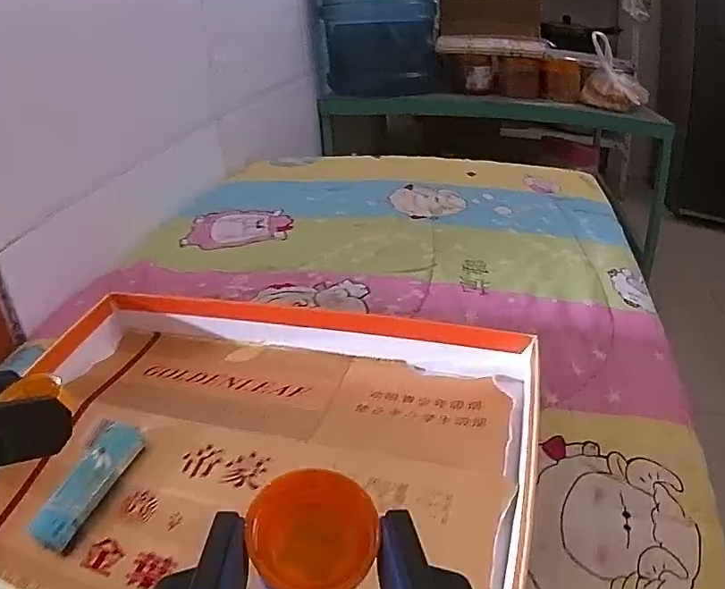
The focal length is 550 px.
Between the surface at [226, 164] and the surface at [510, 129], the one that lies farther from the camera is the surface at [510, 129].
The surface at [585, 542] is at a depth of 0.22 m.
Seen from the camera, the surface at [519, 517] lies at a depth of 0.22 m.
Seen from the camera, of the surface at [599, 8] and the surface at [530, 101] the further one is the surface at [599, 8].
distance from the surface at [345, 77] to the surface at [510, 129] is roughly 0.91 m
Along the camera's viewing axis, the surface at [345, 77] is 1.24 m out.
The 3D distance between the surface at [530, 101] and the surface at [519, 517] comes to 1.13 m.
